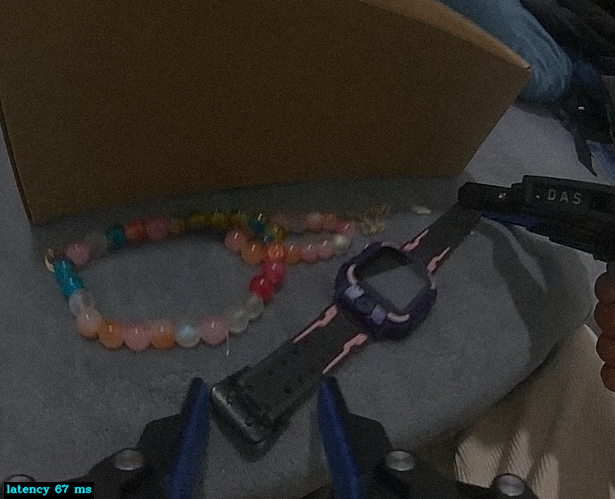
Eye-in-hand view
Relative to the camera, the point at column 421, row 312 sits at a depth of 167 mm.
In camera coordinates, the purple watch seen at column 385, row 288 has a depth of 171 mm.
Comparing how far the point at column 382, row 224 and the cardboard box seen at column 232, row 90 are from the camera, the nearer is the cardboard box seen at column 232, row 90.
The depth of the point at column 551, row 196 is 187 mm.
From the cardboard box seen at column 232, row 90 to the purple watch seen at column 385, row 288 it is 109 mm.
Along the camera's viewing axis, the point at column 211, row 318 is 139 mm out.
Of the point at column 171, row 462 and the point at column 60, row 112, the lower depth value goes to the point at column 171, row 462.
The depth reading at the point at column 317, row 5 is 122 mm.
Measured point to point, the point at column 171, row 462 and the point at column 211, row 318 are 72 mm apart.
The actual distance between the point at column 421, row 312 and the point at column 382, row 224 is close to 62 mm.
